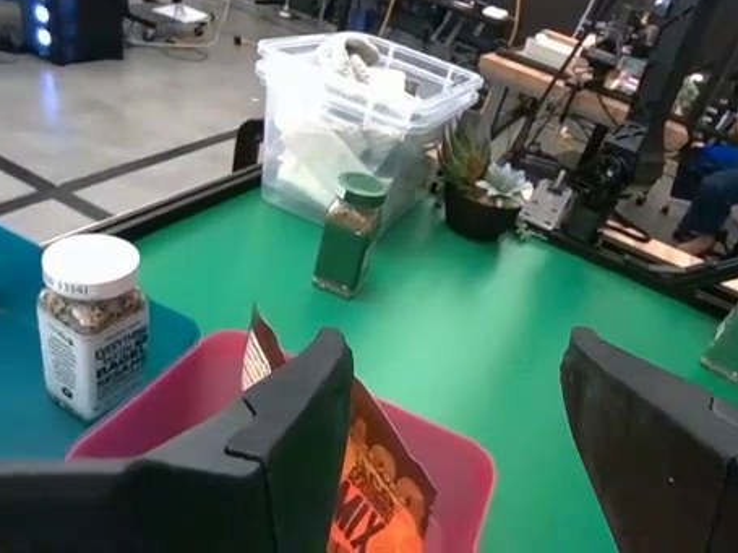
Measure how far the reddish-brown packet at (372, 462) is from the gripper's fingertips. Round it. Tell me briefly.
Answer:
Right now, the reddish-brown packet at (372, 462) is 0.15 meters from the gripper tips.
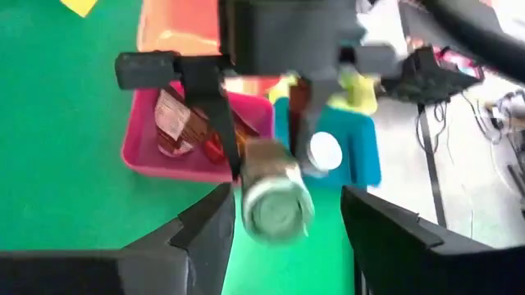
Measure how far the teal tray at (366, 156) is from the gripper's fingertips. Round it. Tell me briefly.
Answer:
Right now, the teal tray at (366, 156) is 0.38 meters from the gripper tips.
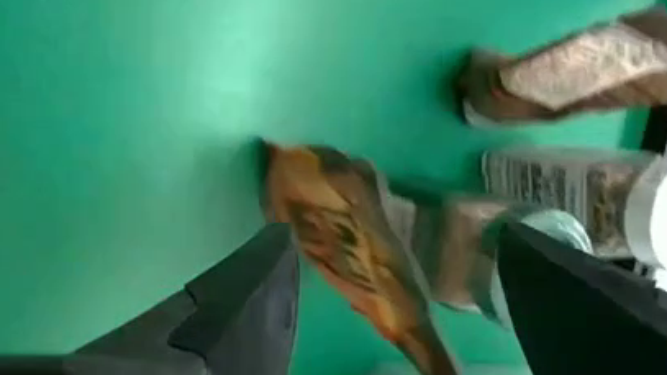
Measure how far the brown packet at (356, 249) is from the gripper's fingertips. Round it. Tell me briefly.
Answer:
Right now, the brown packet at (356, 249) is 0.06 meters from the gripper tips.
